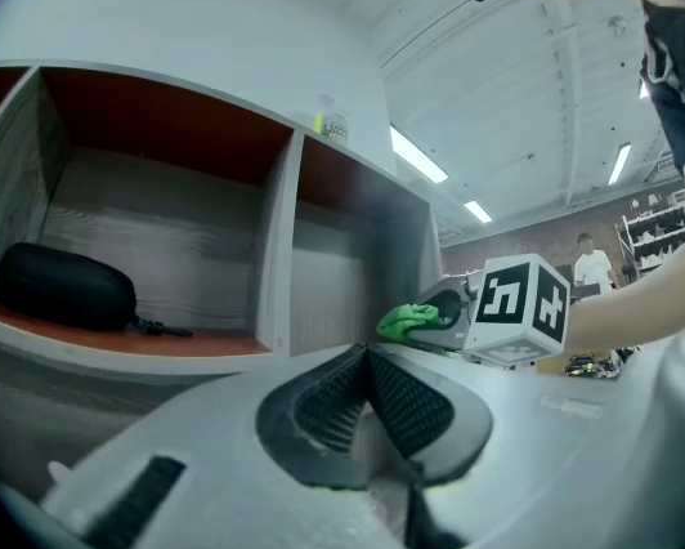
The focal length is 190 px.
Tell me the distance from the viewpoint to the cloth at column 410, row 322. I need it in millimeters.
252mm.
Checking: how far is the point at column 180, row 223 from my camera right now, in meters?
0.204m.
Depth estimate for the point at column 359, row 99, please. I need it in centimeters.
46.3cm.
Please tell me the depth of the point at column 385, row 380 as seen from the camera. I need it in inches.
3.7in.
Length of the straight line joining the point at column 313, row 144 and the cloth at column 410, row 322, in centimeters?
25.2cm.
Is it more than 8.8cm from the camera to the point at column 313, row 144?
Yes.
